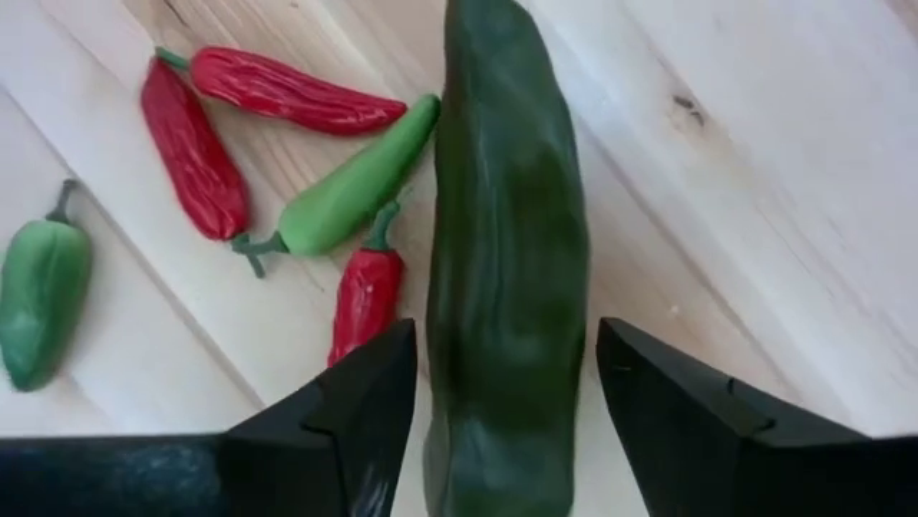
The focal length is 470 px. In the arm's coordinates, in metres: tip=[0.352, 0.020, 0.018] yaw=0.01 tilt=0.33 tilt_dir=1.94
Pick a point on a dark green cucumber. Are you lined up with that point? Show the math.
Dark green cucumber: pixel (505, 216)
Where the gripper would land: (512, 340)
Error right in the picture ≈ -0.001 m
Error up in the picture ≈ 0.029 m
Picture right, in the arm's axes = (cos(yaw), sin(yaw)) = (cos(0.01), sin(0.01)) = (1.000, 0.010)
Picture up, in the arm's axes = (-sin(yaw), cos(yaw)) = (-0.010, 1.000)
Move = error right × picture right + error up × picture up = -0.001 × (1.000, 0.010) + 0.029 × (-0.010, 1.000) = (-0.001, 0.029) m
Goal = tip + move = (0.352, 0.020) + (-0.001, 0.029) = (0.351, 0.049) m
Distance to move = √((-0.001)² + 0.029²) = 0.029 m
Lined up (within 0.02 m)? 0.029 ≥ 0.02, so no
